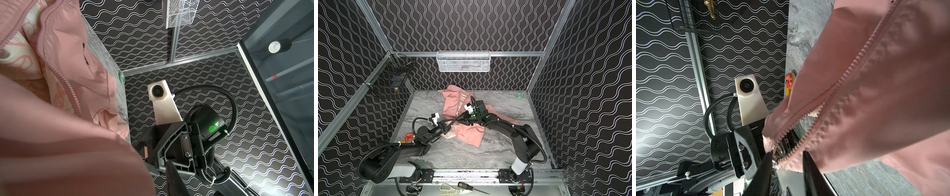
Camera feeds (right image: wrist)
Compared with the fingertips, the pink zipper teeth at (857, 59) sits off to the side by 59 mm to the right.
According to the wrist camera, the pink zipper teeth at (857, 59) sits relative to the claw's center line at 72 mm up.
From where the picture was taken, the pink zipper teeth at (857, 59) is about 91 mm away.
